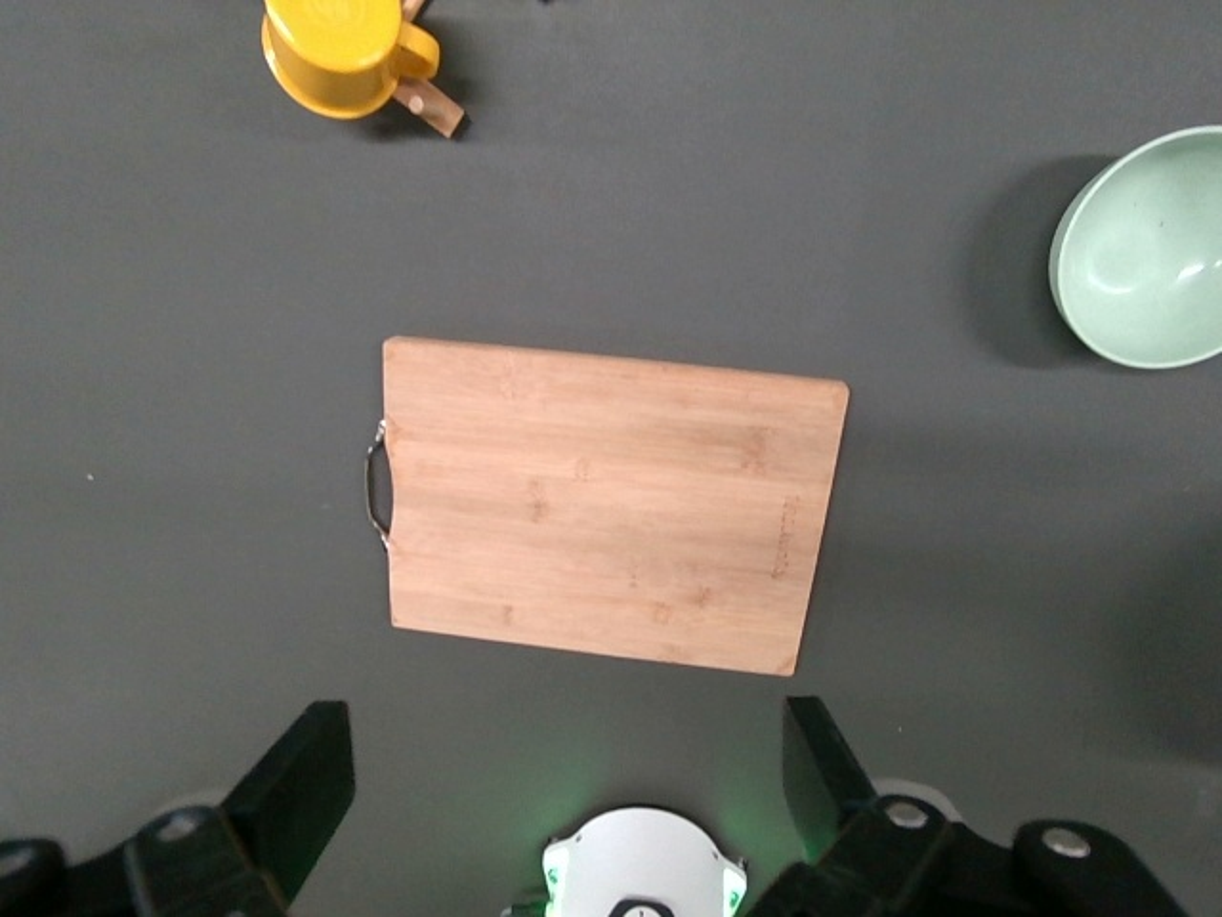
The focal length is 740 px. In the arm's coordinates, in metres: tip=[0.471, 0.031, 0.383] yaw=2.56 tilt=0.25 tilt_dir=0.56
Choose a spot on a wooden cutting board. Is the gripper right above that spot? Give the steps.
Wooden cutting board: pixel (596, 505)
Where the gripper would land: (657, 389)
Error right in the picture ≈ -0.045 m
Error up in the picture ≈ -0.087 m
Picture right, in the arm's axes = (cos(yaw), sin(yaw)) = (cos(2.56), sin(2.56)) = (-0.836, 0.549)
Picture up, in the arm's axes = (-sin(yaw), cos(yaw)) = (-0.549, -0.836)
Move = error right * picture right + error up * picture up = -0.045 * (-0.836, 0.549) + (-0.087) * (-0.549, -0.836) = (0.085, 0.048) m
Goal = tip + move = (0.471, 0.031) + (0.085, 0.048) = (0.556, 0.079) m
Length of the move = sqrt(0.085^2 + 0.048^2) = 0.098 m
Lined up (within 0.02 m)? 0.098 >= 0.02, so no
